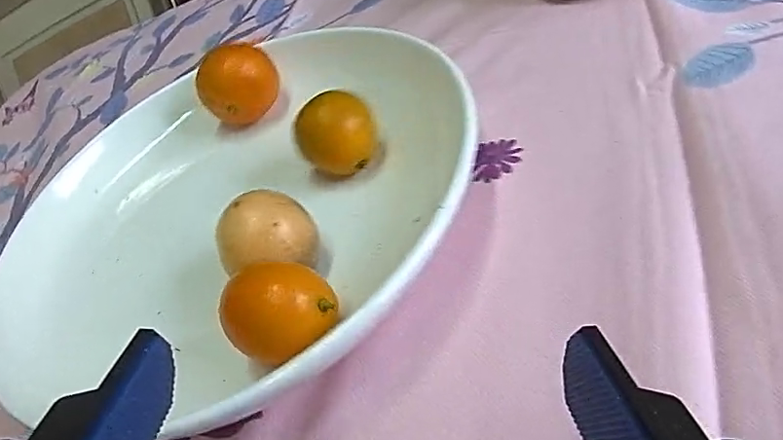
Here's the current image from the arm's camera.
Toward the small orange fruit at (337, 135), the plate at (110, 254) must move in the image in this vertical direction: up.
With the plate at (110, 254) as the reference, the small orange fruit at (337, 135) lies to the right in the picture.
